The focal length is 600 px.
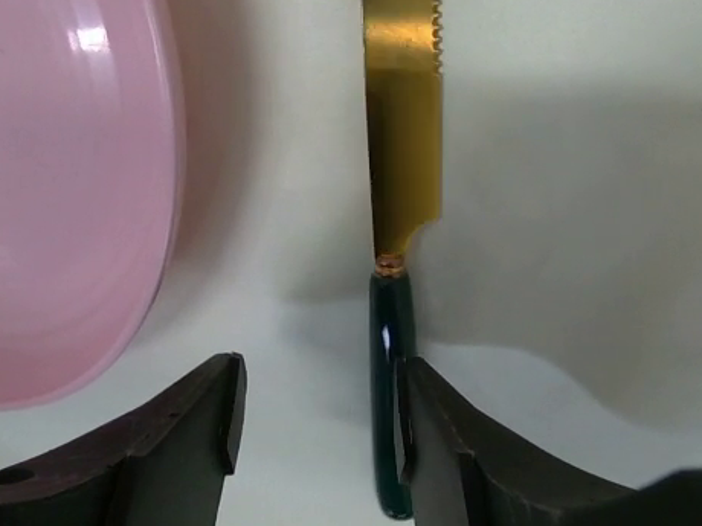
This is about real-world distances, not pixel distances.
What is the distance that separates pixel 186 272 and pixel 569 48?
110 mm

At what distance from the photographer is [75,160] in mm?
160

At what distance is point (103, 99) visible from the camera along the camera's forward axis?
150 millimetres

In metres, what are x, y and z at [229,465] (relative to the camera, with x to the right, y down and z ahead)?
(-0.028, 0.047, 0.137)

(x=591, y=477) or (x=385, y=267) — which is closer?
(x=591, y=477)

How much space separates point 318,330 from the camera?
165 mm

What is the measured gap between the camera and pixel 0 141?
16.5 cm

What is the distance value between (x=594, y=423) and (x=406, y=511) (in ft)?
0.20

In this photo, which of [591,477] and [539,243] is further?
[539,243]

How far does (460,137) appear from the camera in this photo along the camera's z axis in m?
0.13

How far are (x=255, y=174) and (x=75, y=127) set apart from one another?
0.05m

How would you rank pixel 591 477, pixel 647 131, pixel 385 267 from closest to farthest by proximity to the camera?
pixel 591 477
pixel 647 131
pixel 385 267

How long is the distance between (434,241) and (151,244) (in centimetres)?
7.4

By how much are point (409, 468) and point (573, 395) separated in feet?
0.16

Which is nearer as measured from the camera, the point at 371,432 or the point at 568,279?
the point at 568,279

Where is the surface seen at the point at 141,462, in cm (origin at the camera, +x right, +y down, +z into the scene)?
(-2.9, 2.8, 8.1)

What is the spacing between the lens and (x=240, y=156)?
149mm

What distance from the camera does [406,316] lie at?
0.15 meters

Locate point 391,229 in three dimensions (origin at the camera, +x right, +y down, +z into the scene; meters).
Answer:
(0.010, -0.008, 0.145)

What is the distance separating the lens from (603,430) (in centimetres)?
14.9

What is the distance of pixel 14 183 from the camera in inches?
6.67

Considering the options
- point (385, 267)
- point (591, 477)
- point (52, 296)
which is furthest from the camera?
point (52, 296)

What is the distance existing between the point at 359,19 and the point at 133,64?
0.06 metres
